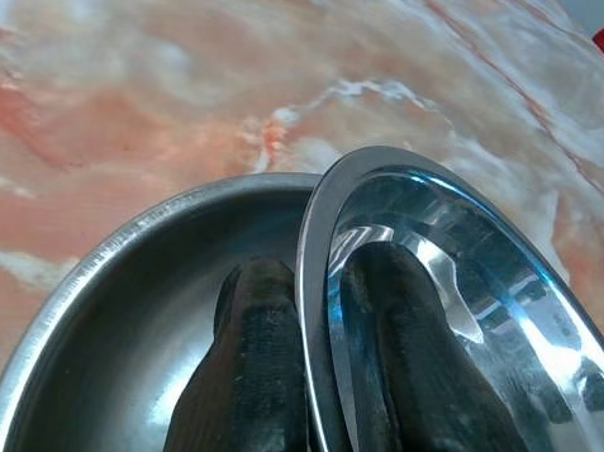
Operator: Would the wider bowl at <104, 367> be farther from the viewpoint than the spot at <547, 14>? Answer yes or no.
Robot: No.
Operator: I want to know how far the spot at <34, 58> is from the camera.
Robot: ~21.0 centimetres.
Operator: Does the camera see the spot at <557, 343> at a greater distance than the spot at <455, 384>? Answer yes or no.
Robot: Yes.
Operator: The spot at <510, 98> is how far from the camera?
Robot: ~37.7 centimetres.
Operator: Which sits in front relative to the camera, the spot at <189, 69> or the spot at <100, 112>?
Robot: The spot at <100, 112>.
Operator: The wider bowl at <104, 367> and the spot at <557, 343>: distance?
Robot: ~15.3 centimetres.
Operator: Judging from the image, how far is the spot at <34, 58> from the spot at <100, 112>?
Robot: ~3.8 centimetres.
